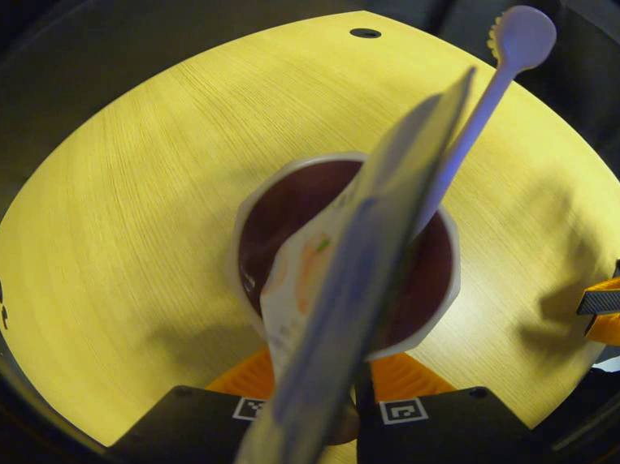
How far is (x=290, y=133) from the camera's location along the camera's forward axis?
0.238m

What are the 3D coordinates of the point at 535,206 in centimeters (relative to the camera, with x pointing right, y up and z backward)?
(24.0, 2.8, -20.0)

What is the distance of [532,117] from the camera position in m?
0.241

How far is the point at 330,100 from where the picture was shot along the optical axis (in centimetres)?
25.1

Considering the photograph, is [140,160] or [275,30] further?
[275,30]

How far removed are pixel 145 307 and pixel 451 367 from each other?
264mm

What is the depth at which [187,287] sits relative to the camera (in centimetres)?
19.5

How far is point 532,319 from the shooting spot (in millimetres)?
165

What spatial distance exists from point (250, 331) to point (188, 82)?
0.358 m

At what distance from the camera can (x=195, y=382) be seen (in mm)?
168

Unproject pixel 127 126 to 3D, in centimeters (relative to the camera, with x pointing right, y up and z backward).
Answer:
(-25.0, 15.4, -25.9)

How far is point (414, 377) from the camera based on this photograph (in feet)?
0.269

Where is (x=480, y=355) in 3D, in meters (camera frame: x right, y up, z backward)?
(0.140, -0.122, -0.161)

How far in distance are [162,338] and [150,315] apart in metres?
0.025

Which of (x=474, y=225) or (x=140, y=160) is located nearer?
(x=474, y=225)

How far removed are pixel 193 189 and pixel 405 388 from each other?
9.17 inches

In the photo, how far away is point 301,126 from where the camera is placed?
9.46 inches

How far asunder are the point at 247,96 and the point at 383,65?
18.9 centimetres

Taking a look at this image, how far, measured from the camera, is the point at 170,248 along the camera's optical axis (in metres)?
0.205

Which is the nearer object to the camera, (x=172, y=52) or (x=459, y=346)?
(x=459, y=346)

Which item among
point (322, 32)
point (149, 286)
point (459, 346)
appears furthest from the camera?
point (322, 32)

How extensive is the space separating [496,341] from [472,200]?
0.150 meters

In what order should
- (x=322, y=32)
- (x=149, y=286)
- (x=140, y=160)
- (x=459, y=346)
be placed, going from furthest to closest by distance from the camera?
(x=322, y=32)
(x=140, y=160)
(x=149, y=286)
(x=459, y=346)
